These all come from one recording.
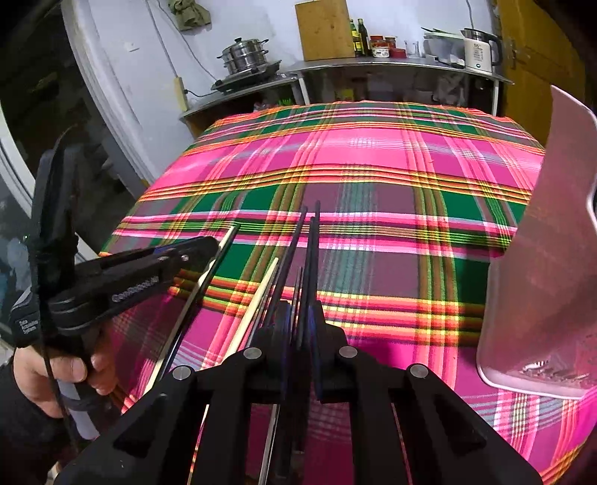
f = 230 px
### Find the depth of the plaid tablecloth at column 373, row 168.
From the viewpoint of this photo, the plaid tablecloth at column 373, row 168 is 21.8 centimetres away.

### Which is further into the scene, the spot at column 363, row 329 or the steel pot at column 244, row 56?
Of the spot at column 363, row 329 and the steel pot at column 244, row 56, the one sitting further away is the steel pot at column 244, row 56.

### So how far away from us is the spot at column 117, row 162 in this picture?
The image puts the spot at column 117, row 162 at a depth of 135.1 centimetres.

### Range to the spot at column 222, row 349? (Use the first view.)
The spot at column 222, row 349 sits 14.7 centimetres from the camera.

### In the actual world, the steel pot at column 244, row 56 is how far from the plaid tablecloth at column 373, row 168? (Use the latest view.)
The steel pot at column 244, row 56 and the plaid tablecloth at column 373, row 168 are 121.9 centimetres apart.

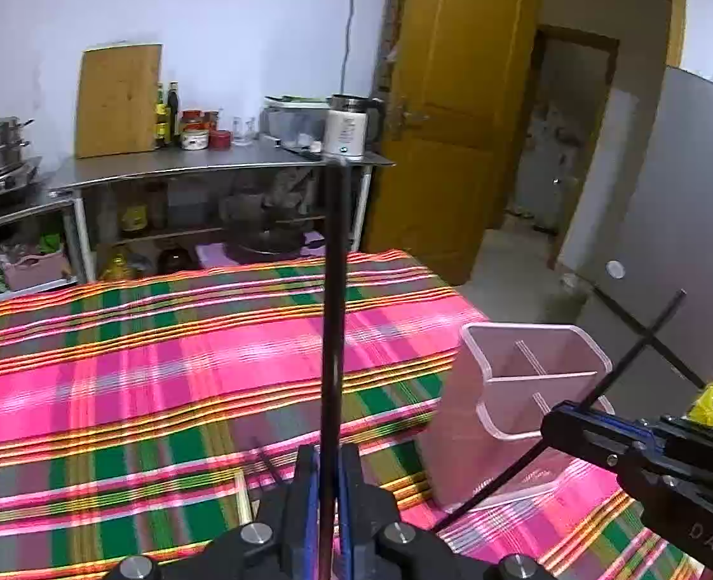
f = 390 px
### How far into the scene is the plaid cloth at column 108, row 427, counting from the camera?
In camera coordinates, the plaid cloth at column 108, row 427 has a depth of 30.5 centimetres.

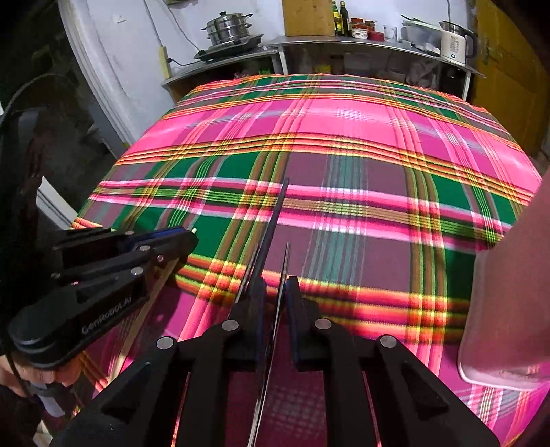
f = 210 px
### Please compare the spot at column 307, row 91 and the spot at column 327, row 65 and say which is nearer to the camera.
In the depth comparison of the spot at column 307, row 91 and the spot at column 327, row 65, the closer one is the spot at column 307, row 91.

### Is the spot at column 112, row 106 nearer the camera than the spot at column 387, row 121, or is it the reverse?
Between the spot at column 387, row 121 and the spot at column 112, row 106, the nearer to the camera turns out to be the spot at column 387, row 121.

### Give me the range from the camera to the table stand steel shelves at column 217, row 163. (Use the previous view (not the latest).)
The table stand steel shelves at column 217, row 163 appear at a camera distance of 115.1 centimetres.

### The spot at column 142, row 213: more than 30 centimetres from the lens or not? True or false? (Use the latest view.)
false

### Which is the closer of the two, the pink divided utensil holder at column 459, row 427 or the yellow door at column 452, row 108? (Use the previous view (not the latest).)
Of the pink divided utensil holder at column 459, row 427 and the yellow door at column 452, row 108, the camera is closer to the pink divided utensil holder.

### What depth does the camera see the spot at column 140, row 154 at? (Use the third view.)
The camera is separated from the spot at column 140, row 154 by 28.3 centimetres.

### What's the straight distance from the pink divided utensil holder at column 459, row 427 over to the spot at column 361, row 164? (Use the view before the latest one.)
The real-world distance between the pink divided utensil holder at column 459, row 427 and the spot at column 361, row 164 is approximately 120.8 centimetres.

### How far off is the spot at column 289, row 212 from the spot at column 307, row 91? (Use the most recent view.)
The spot at column 307, row 91 and the spot at column 289, row 212 are 25.4 centimetres apart.

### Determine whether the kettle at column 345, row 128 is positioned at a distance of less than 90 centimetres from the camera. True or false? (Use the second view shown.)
false

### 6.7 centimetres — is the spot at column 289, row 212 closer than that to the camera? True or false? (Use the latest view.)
false

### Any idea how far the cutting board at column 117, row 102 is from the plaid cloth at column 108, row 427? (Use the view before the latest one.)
Measured in 3D, the distance from the cutting board at column 117, row 102 to the plaid cloth at column 108, row 427 is 133.6 centimetres.

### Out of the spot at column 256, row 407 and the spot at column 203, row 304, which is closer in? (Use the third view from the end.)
Between the spot at column 203, row 304 and the spot at column 256, row 407, the nearer to the camera turns out to be the spot at column 256, row 407.

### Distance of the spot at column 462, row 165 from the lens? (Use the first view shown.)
The range from the camera to the spot at column 462, row 165 is 19.7 centimetres.

